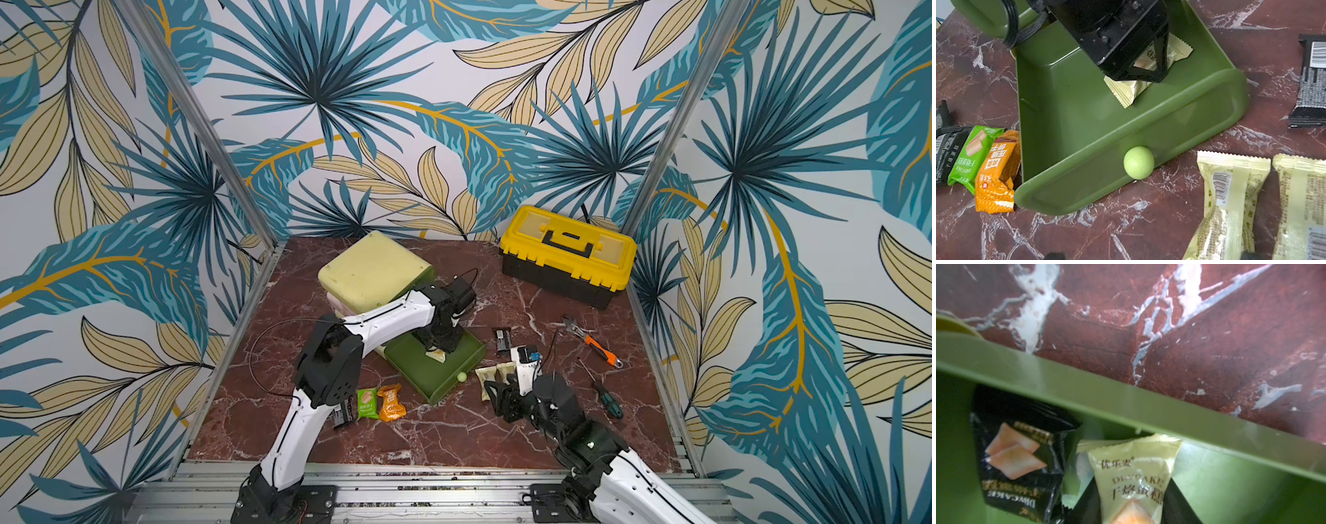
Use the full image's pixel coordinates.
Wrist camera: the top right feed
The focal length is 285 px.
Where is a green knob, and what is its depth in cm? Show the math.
Pixel: (1138, 162)
Opposite edges: (1123, 162), (1154, 162)
Size in the image = 1154 - 1123 = 31 px
Physical size ≈ 2.4 cm
Depth = focal length * physical size / size in the image = 285 * 2.4 / 31 = 22.1 cm
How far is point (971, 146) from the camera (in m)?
0.347
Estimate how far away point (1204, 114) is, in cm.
21.7
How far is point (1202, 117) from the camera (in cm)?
21.9
